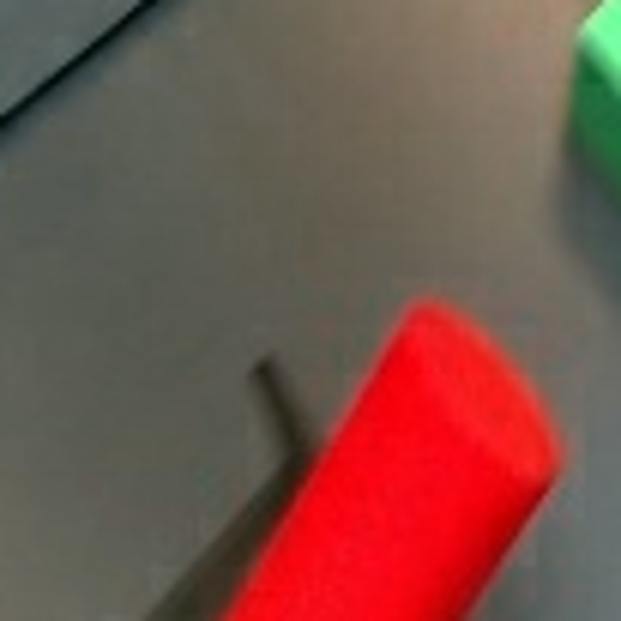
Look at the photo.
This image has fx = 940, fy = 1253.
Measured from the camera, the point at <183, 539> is thirty-six centimetres away.
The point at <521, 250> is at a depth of thirty-seven centimetres.
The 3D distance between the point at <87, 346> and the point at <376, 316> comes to eleven centimetres.
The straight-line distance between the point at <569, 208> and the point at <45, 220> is twenty-one centimetres.
